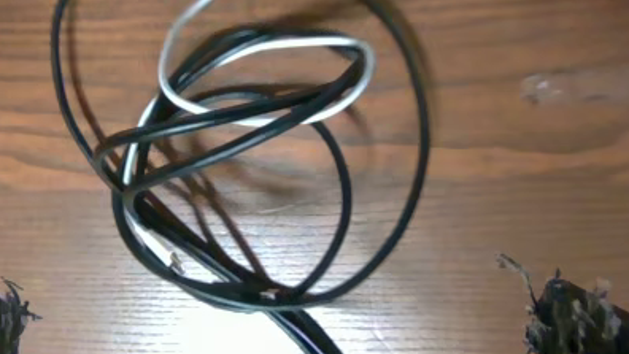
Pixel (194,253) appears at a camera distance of 26.9cm.
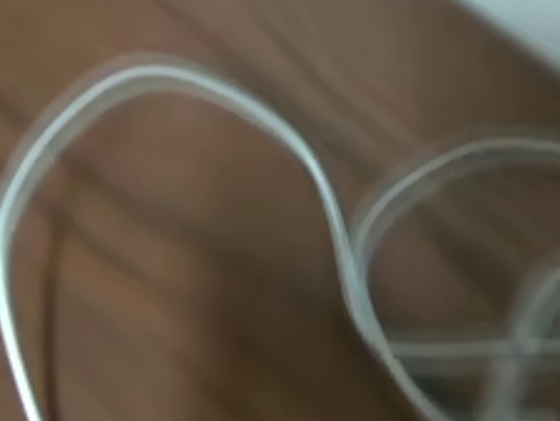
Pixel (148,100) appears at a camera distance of 26.9cm.
